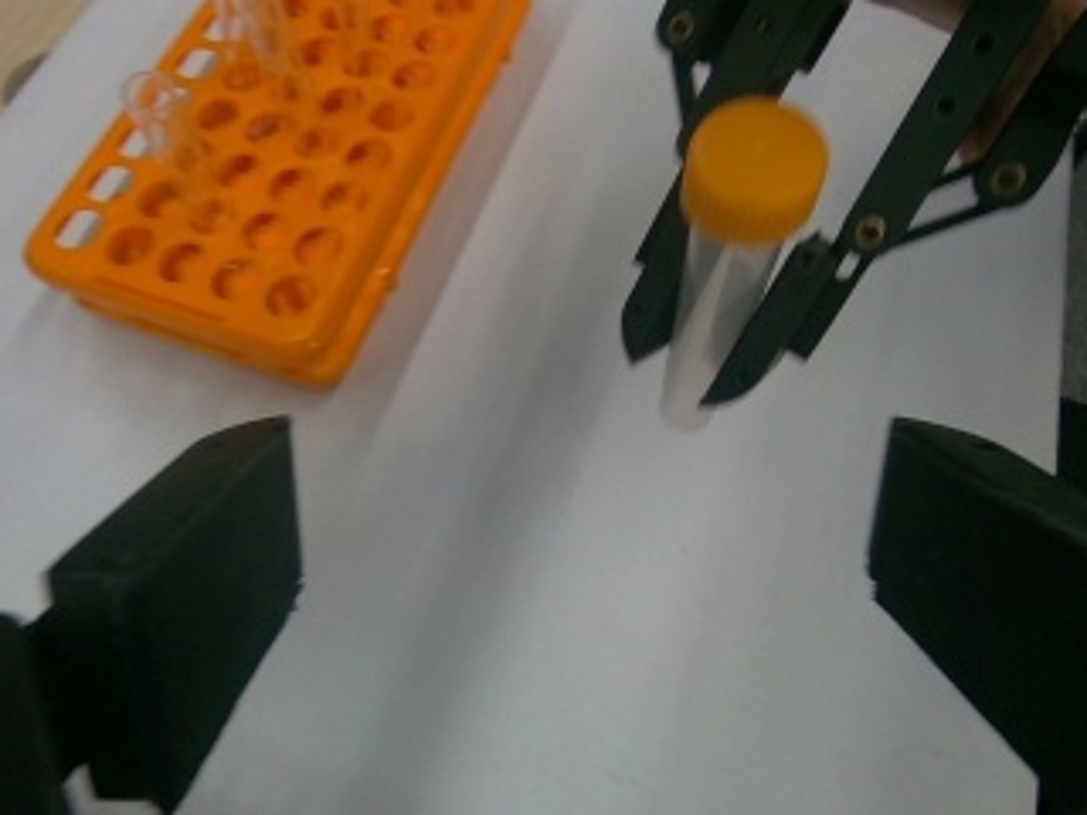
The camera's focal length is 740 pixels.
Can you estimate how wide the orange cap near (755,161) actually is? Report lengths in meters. 0.020 m
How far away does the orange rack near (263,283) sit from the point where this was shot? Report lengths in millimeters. 263 mm
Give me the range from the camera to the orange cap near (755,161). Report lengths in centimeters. 10.8 cm
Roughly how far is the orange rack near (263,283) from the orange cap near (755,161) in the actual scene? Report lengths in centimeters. 19.9 cm
